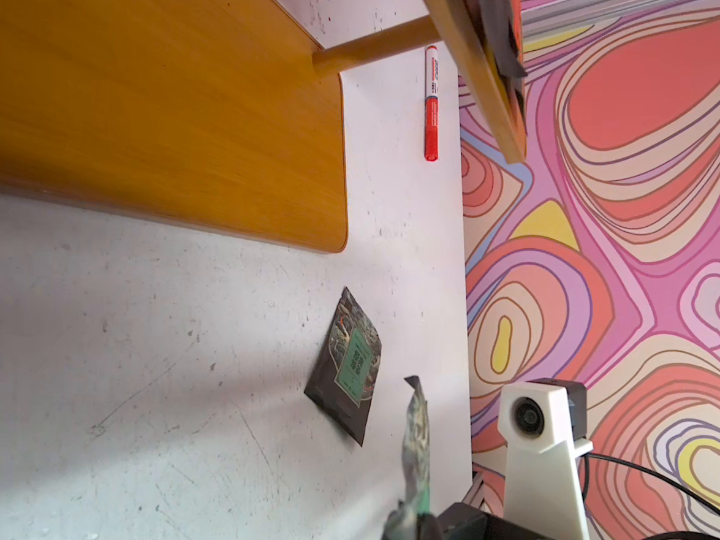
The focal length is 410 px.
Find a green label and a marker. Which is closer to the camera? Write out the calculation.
Green label: pixel (358, 354), depth: about 32.3 cm
Marker: pixel (432, 135), depth: about 51.7 cm
Depths: 32.3 < 51.7
Answer: green label
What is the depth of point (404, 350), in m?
0.423
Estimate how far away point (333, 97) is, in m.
0.301
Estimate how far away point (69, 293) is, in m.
0.147
